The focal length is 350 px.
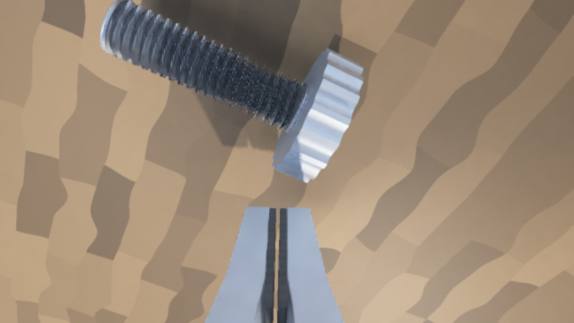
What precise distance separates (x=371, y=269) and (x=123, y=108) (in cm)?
9.4

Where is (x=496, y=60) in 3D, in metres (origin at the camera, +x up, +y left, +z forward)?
(0.024, -0.050, 0.085)

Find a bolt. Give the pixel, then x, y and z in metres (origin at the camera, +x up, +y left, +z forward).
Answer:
(207, 69), at (0.018, 0.016, 0.071)

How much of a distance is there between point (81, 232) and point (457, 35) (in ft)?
0.423

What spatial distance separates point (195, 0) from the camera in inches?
3.23

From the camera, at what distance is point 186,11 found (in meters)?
0.083

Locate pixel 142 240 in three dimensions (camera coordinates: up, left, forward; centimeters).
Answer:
(-2.7, 5.0, 12.2)

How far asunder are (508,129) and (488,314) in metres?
0.077

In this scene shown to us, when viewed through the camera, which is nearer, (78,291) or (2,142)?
(2,142)

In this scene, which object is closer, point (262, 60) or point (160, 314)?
point (262, 60)

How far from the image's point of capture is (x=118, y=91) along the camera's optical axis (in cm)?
9.4

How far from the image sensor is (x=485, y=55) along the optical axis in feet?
0.278

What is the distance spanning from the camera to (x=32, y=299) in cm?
14.1

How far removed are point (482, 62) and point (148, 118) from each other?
8.7cm

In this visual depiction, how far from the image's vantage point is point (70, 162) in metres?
0.107

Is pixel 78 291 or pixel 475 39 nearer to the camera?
pixel 475 39

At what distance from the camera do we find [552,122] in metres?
0.092

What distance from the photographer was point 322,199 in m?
0.109
